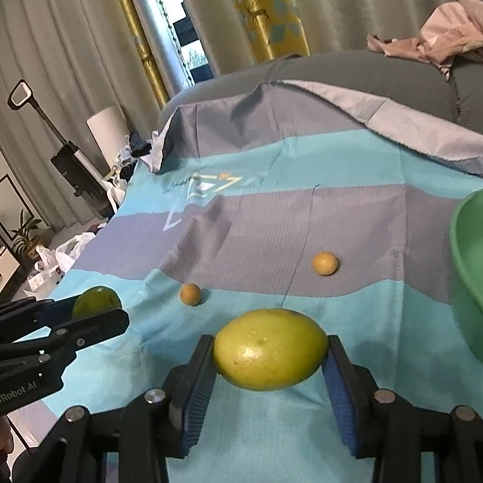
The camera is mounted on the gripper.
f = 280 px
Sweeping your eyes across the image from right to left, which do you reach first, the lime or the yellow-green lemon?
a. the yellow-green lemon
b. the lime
a
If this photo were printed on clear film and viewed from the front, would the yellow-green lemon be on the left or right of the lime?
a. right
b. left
a
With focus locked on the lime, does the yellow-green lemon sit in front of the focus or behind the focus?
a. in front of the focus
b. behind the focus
a
